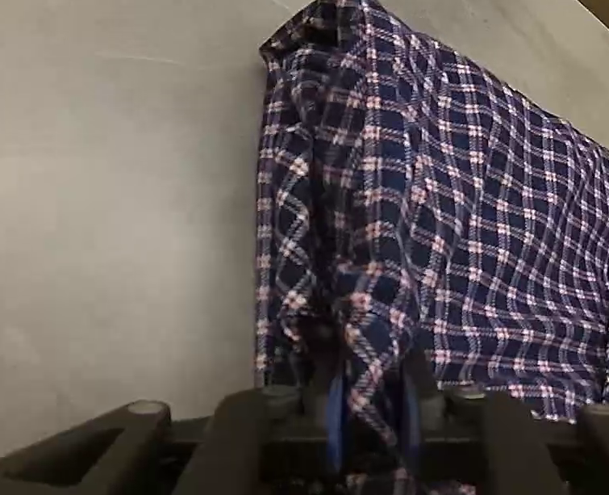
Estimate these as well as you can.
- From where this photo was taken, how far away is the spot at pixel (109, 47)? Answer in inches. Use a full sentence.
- The spot at pixel (109, 47) lies at roughly 6.7in from the camera.
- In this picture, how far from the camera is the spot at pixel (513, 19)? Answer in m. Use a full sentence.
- The z-distance from the camera to the spot at pixel (513, 19) is 0.407m.
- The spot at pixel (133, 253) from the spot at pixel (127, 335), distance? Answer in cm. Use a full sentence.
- The segment joining the spot at pixel (133, 253) and the spot at pixel (127, 335) has a length of 2.1cm.
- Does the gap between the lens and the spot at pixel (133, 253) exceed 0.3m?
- no
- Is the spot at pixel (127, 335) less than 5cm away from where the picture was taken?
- no
